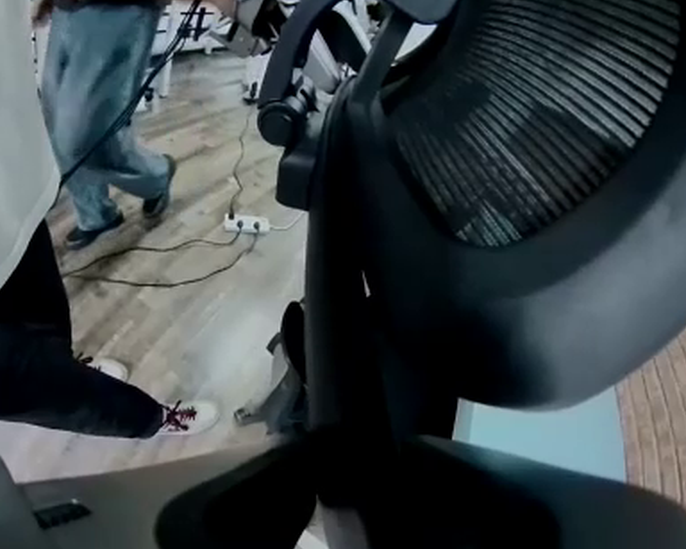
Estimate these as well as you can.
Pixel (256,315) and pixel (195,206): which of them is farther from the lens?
Pixel (195,206).
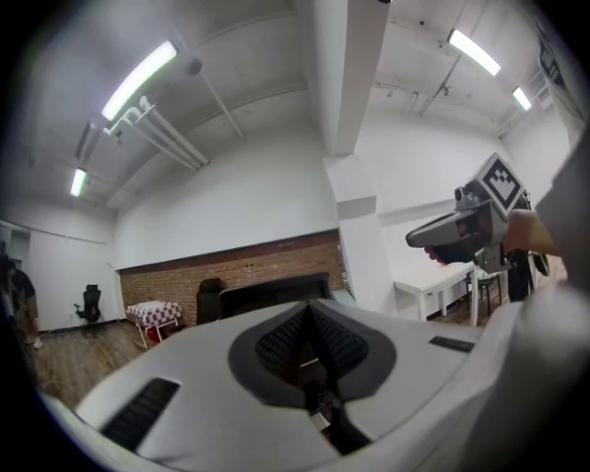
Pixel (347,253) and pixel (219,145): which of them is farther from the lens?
Pixel (219,145).
